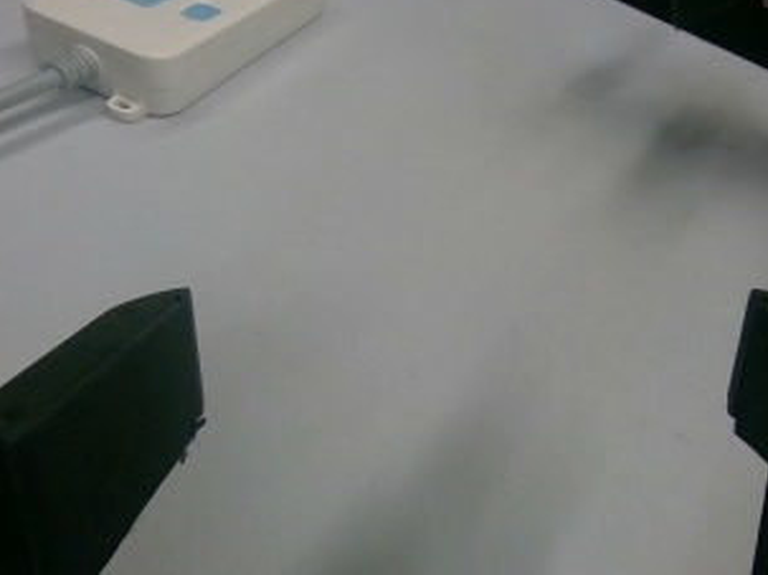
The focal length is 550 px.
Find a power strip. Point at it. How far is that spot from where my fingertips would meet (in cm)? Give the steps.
Where the fingertips would meet: pixel (460, 307), depth ≈ 11.4 cm
Power strip: pixel (176, 26), depth ≈ 24.0 cm
Ahead = object depth − fingertip depth = 24.0 − 11.4 = 12.6 cm
Right of the fingertips ≈ -11.4 cm
Down from the fingertips ≈ -11.5 cm
Distance = √(ahead² + right² + down²) = √(12.6² + (-11.4)² + (-11.5)²) = 20.5 cm
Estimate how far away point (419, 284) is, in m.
0.214
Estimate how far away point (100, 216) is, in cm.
19.7
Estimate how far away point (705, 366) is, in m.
0.223
